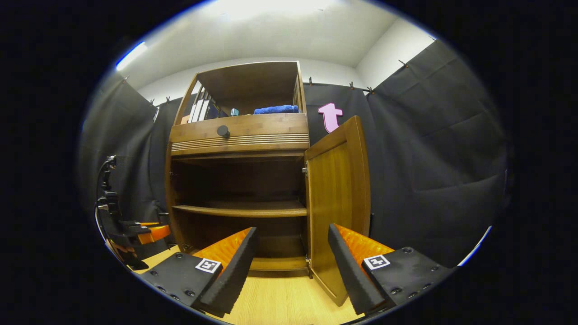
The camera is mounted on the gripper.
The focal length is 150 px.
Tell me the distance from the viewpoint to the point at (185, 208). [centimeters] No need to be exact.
About 43 cm.

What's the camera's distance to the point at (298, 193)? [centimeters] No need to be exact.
About 85 cm.

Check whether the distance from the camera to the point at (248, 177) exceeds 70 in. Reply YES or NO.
NO

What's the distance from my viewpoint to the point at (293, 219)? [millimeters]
I'd say 818 mm.

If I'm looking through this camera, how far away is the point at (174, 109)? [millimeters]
It's roughly 872 mm from the lens.

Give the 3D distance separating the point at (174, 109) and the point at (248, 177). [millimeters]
Best guess: 999 mm.

